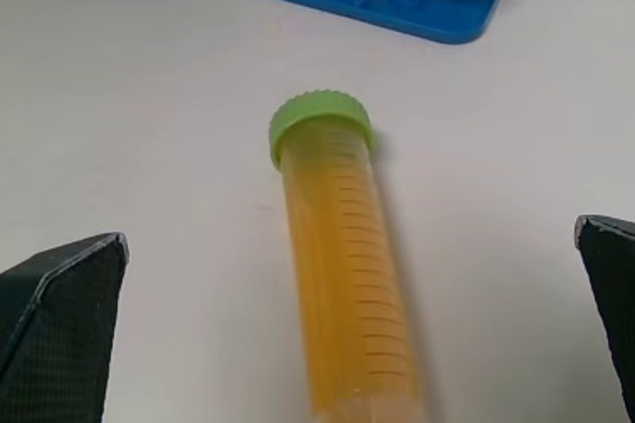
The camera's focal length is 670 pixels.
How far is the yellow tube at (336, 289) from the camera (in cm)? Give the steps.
True span ≈ 2.8 cm
Endpoints: (298, 296), (401, 279)
Span in the image = √((401 − 298)² + (296 − 279)²) = 104 px
Distance from the camera = focal length × true span / span in the image = 670 × 2.8 / 104 = 18.0 cm
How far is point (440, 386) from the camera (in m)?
0.17
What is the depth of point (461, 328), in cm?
18.4
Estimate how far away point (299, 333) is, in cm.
18.8
